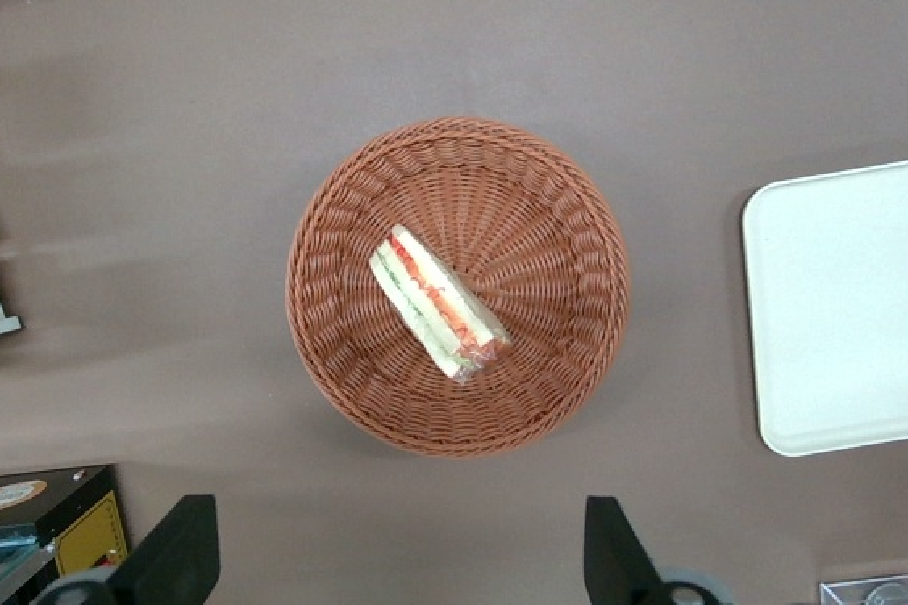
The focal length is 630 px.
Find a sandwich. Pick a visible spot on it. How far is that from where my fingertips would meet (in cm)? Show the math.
Where the fingertips would meet: at (406, 505), depth ≈ 16.3 cm
Sandwich: at (437, 304), depth ≈ 49.2 cm
Forward = object depth - fingertip depth = 49.2 - 16.3 = 32.9 cm
Right of the fingertips ≈ 0.0 cm
Down from the fingertips ≈ -5.3 cm
Straight-line distance = sqrt(forward^2 + right^2 + down^2) = sqrt(32.9^2 + 0.0^2 + (-5.3)^2) = 33.3 cm
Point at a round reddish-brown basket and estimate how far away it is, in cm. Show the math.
Location: (545, 233)
Edge pixels: (286, 287), (629, 287)
Apparent size = 629 - 286 = 343 px
Actual size ≈ 29.2 cm
Depth = focal length * actual size / apparent size = 630 * 29.2 / 343 = 53.6 cm
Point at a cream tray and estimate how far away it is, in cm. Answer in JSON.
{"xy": [868, 297], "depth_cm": 58.5}
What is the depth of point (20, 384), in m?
0.61
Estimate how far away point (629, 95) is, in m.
0.56
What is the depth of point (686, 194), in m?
0.57
